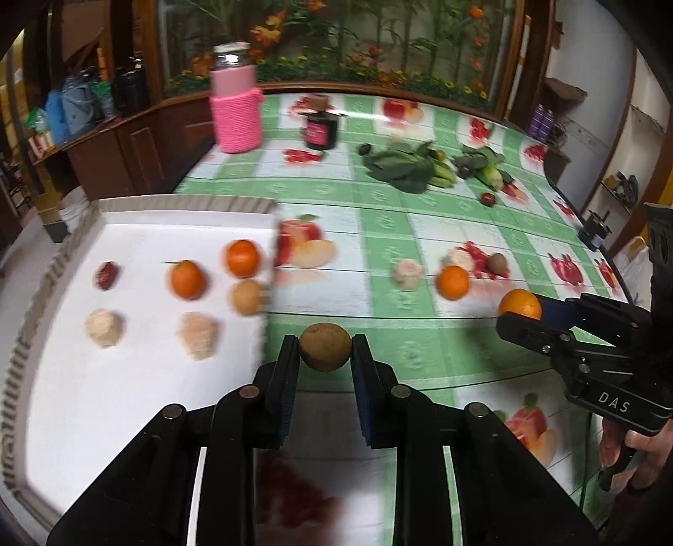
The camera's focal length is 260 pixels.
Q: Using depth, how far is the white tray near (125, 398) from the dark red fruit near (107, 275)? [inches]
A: ~4.4 in
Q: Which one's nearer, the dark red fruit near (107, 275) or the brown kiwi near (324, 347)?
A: The brown kiwi, I think.
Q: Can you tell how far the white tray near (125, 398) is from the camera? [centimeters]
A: Its depth is about 12.7 cm.
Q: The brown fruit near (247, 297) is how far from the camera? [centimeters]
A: 17.3 cm.
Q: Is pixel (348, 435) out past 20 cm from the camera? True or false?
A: false
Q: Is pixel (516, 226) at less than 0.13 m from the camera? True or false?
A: false
